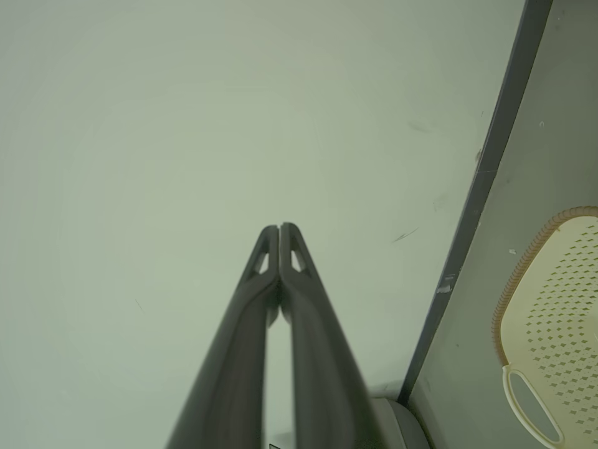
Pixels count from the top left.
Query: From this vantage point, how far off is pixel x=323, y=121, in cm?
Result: 52.9 centimetres.
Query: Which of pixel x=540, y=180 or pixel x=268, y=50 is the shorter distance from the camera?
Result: Pixel x=268, y=50.
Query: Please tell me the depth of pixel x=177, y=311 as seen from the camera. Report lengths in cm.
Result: 73.7 centimetres.
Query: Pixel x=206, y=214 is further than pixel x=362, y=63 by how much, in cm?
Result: 10.7 centimetres.
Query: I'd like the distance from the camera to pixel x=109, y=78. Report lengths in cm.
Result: 42.1 centimetres.
